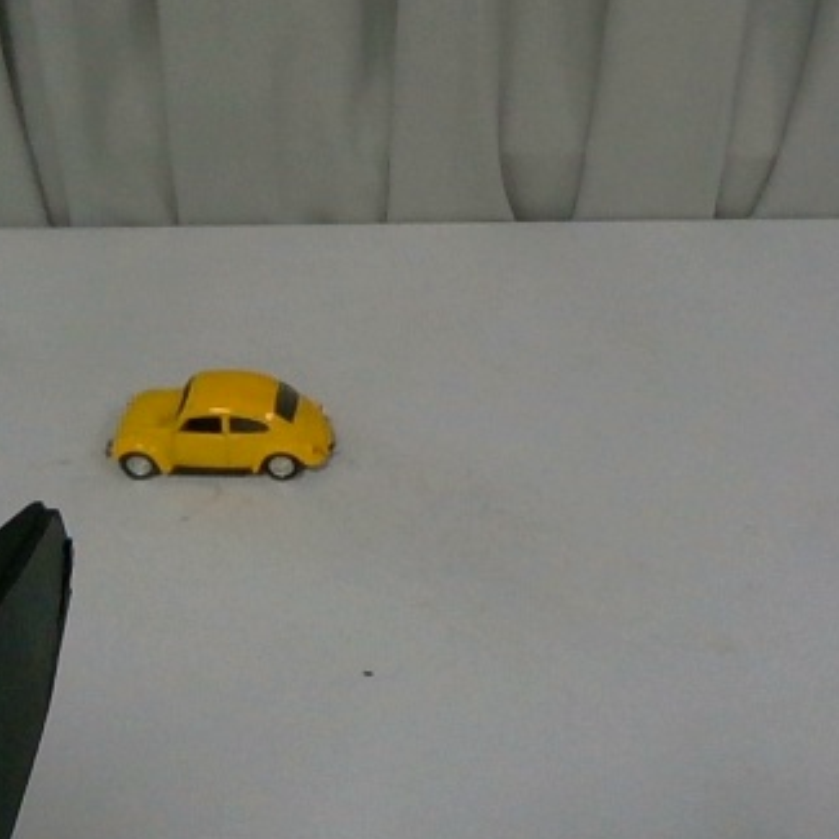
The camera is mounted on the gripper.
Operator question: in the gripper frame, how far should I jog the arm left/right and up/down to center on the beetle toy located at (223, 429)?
6.7 centimetres left, 21.7 centimetres down

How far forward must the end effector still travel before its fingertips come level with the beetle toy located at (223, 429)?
28.8 centimetres

